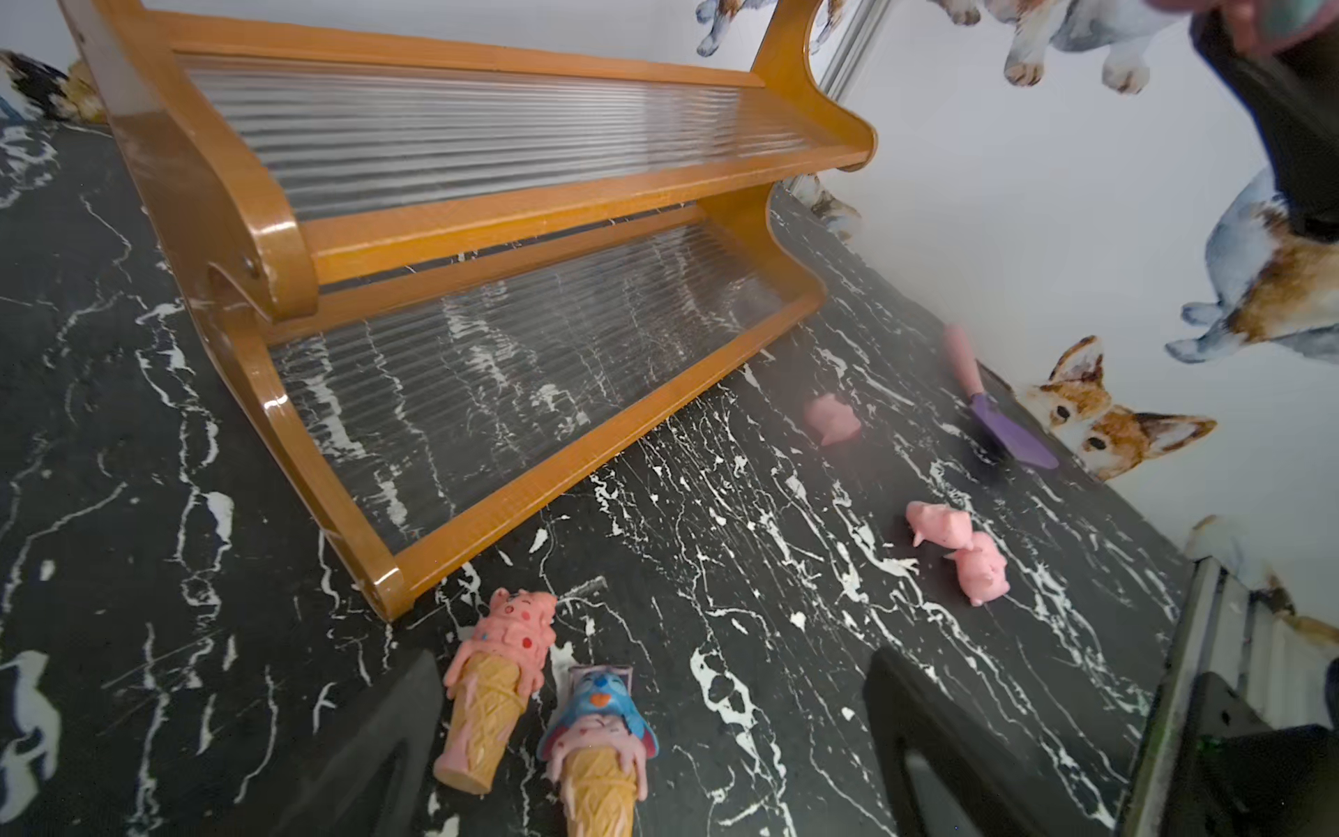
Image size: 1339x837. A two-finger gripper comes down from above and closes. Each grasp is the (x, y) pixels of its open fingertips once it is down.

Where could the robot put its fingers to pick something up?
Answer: [[787, 402], [862, 456]]

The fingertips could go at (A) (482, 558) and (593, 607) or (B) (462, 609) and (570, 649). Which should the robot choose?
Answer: B

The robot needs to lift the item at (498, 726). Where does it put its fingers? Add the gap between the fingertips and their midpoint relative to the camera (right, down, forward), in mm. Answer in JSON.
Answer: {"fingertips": [[429, 663], [556, 702]], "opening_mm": 59, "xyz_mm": [-72, 116, 211]}

